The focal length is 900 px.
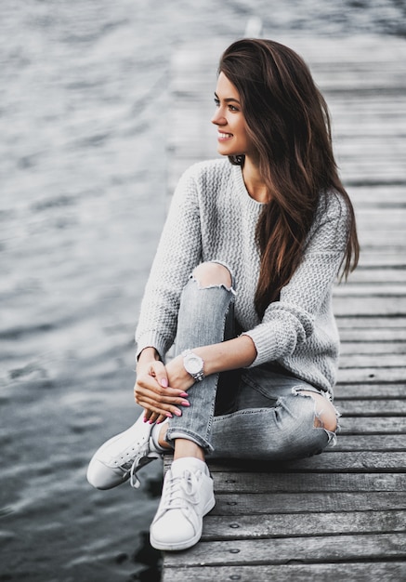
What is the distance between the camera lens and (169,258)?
8.05ft

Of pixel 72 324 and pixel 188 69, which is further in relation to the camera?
pixel 188 69

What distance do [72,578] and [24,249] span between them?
3.03 m

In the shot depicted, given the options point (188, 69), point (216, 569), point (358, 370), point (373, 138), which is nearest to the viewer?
point (216, 569)

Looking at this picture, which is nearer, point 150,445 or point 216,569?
point 216,569

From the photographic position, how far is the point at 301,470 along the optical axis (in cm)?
242

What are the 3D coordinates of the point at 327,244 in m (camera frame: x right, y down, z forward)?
(0.33, -0.12, 2.35)

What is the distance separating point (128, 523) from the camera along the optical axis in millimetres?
3146

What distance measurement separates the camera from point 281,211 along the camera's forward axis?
2.33 metres

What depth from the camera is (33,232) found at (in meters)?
5.79

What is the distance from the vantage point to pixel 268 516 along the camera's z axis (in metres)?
2.22

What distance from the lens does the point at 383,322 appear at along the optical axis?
11.5ft

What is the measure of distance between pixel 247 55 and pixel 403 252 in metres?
2.11

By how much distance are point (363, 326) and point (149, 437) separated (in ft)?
4.40

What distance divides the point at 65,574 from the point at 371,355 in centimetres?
129

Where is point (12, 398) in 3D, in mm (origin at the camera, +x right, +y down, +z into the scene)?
(-851, 480, 4012)

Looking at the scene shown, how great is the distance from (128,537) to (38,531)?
0.31m

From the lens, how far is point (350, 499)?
231cm

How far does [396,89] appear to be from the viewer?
22.1ft

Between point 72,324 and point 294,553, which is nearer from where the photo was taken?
point 294,553

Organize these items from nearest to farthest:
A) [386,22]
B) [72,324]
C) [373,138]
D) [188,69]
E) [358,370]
1. [358,370]
2. [72,324]
3. [373,138]
4. [188,69]
5. [386,22]

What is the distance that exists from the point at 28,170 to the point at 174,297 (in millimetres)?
4547

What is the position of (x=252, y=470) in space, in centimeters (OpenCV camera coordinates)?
(13, 48, 240)
